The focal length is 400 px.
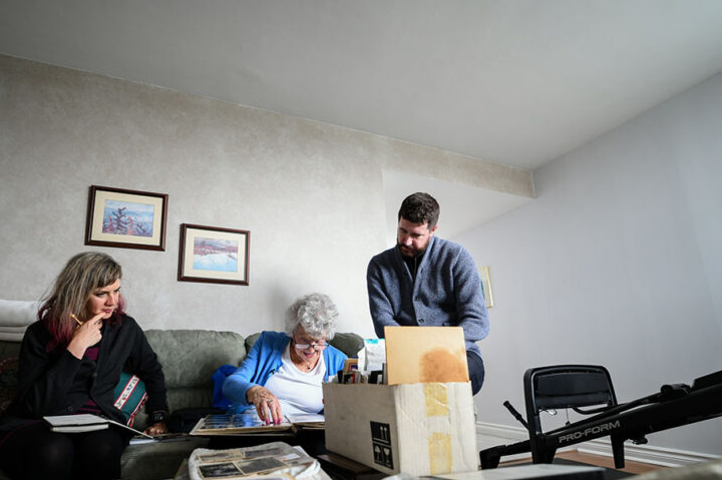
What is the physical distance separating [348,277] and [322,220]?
431 millimetres

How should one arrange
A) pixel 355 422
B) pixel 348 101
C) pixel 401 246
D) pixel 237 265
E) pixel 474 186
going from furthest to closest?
pixel 474 186
pixel 348 101
pixel 237 265
pixel 401 246
pixel 355 422

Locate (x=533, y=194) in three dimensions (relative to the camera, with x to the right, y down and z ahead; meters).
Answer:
(1.54, -0.39, 4.02)

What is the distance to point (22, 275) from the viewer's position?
184 centimetres

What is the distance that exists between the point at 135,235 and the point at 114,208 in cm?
19

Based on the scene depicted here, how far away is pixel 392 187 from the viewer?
351cm

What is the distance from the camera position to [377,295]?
2004 mm

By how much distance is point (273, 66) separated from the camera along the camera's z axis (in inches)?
97.5

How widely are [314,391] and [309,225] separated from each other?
4.28 ft

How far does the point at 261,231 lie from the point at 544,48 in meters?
1.97

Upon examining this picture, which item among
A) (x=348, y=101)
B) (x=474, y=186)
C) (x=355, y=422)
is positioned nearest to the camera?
(x=355, y=422)

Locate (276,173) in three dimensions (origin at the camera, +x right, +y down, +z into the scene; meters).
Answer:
(-0.60, -0.44, 2.75)

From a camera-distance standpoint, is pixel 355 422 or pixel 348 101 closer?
pixel 355 422

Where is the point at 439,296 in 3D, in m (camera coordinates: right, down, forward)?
(0.35, 0.27, 1.91)

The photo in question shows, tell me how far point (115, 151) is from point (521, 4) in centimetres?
233

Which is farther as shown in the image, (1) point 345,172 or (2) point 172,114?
(1) point 345,172

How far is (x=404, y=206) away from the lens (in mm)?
1897

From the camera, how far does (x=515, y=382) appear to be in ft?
12.7

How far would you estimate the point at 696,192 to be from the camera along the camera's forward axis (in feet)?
9.70

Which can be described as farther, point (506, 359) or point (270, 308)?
point (506, 359)

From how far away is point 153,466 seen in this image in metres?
1.21

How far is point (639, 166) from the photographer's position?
3276mm

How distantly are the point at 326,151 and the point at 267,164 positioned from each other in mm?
489
